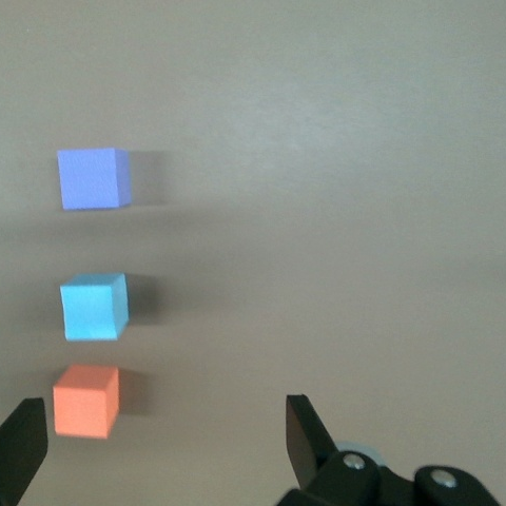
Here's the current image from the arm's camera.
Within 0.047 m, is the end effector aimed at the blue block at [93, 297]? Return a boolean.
False
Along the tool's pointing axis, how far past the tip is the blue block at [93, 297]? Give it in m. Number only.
0.277
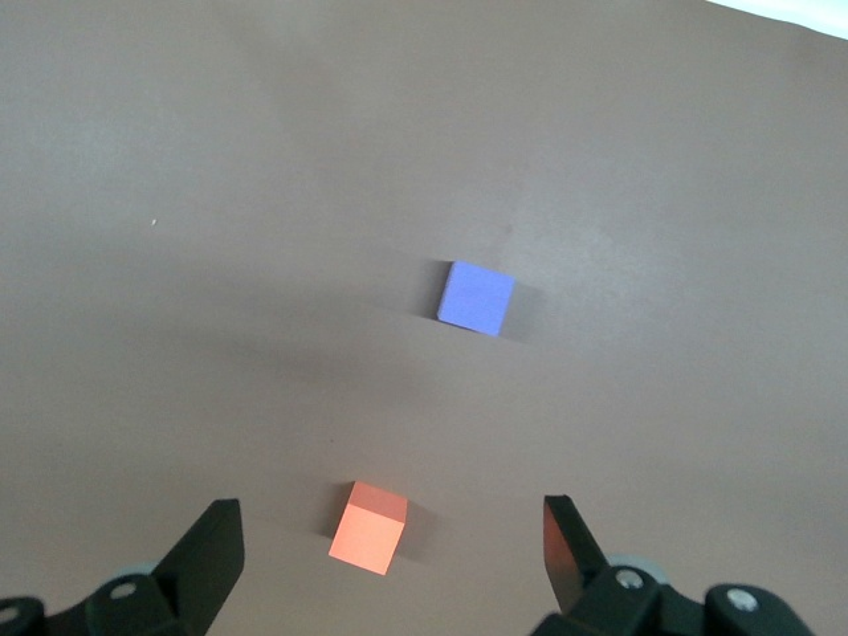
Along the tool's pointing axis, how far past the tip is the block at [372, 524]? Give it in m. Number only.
0.337
